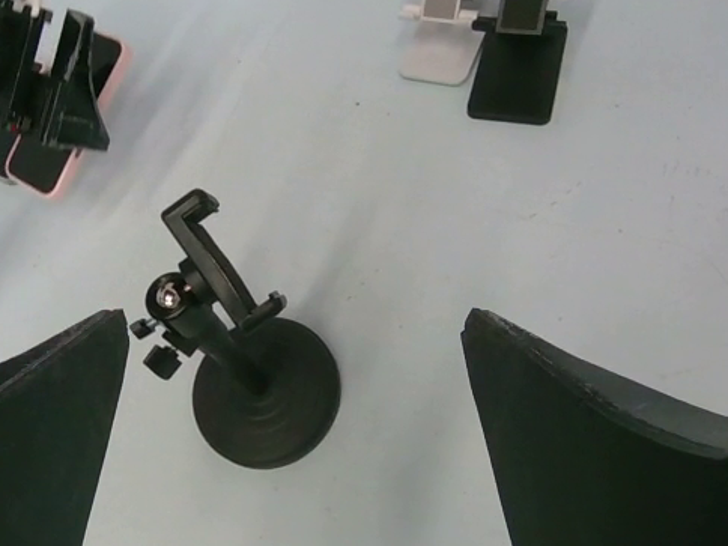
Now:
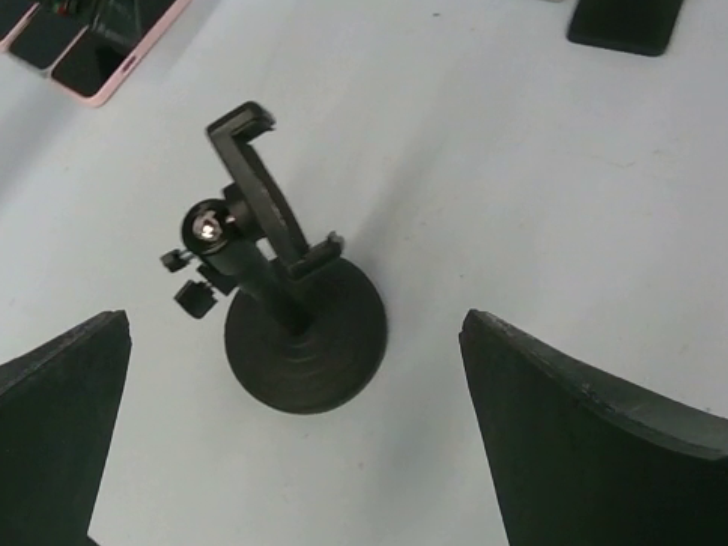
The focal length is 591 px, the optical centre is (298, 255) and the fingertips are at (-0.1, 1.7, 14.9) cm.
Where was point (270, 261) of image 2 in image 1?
[226, 326]
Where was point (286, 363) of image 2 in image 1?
[251, 421]
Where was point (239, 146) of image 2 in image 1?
[190, 226]
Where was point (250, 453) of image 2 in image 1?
[225, 511]
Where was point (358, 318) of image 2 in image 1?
[313, 373]
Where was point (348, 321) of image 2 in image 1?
[304, 376]
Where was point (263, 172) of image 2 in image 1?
[212, 246]
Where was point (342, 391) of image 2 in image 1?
[305, 441]
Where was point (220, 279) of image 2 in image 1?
[182, 342]
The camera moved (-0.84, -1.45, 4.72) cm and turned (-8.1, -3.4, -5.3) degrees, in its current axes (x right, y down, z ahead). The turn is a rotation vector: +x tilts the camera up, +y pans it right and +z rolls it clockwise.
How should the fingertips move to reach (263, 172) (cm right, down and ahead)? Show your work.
In image 1: (212, 246)
Lens distortion: small
With the camera's turn undone = (212, 246) rotated by (8.1, 3.4, 5.3) degrees = (252, 156)
Parallax in y = 156 - 172 = -16 px
Pixels from centre = 156 - 255 = -99 px
Depth = (focal length * move down - pixels from centre * move ahead) / parallax = (591 * (-1.45) - (-99) * 4.72) / (-16) = (-856.95 - (-467.28)) / (-16) = -389.67 / (-16) = 24.4 cm
Right of the camera = (x - centre x) * depth / focal length = (263 - 298) * 24.4 / 591 = -1.4 cm
Down from the camera = (y - centre y) * depth / focal length = (172 - 255) * 24.4 / 591 = -3.4 cm
From the fingertips = (right, down, depth) - fingertips = (-1.4, -3.4, 24.4) - (-0.1, 1.7, 14.9) = (-1.3, -5.1, 9.5) cm
Is that point where the fingertips would close? no
